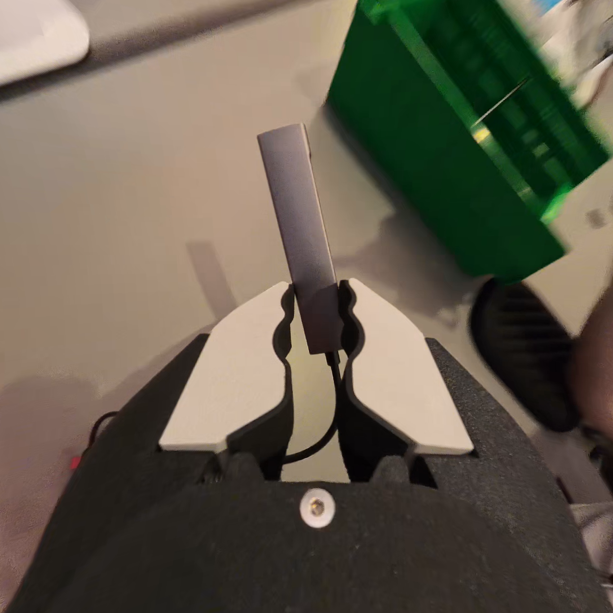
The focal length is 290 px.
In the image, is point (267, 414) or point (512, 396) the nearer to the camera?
point (267, 414)

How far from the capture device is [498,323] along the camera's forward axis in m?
0.308

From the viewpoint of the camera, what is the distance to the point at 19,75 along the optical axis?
8.38 inches

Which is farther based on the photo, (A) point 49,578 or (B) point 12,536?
(B) point 12,536

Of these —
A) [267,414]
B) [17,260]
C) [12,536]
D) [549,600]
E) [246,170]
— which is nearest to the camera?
[549,600]

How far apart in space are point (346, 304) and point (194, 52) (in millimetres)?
301

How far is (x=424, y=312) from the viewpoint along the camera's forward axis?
29.8cm

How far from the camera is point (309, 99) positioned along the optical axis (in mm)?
310

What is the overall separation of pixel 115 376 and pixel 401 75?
0.321m

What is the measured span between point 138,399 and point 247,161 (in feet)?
0.807

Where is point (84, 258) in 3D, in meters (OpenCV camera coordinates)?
(-0.148, -0.032, 0.204)

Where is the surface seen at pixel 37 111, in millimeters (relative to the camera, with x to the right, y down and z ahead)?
(-189, -138, 215)

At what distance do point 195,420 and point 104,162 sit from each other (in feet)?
0.779

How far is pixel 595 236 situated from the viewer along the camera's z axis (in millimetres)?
465

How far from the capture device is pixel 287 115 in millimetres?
294

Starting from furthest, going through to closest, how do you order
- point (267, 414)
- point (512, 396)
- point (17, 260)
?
point (512, 396)
point (17, 260)
point (267, 414)

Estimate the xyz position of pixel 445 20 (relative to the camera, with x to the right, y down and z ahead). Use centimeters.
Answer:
(17.2, -35.2, 34.6)

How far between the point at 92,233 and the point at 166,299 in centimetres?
6.6

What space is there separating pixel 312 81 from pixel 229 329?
0.337 meters

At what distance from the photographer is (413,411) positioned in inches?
2.73

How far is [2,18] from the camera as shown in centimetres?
21.7

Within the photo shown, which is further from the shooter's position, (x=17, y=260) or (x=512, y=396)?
(x=512, y=396)

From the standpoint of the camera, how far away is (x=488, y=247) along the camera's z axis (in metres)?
0.288
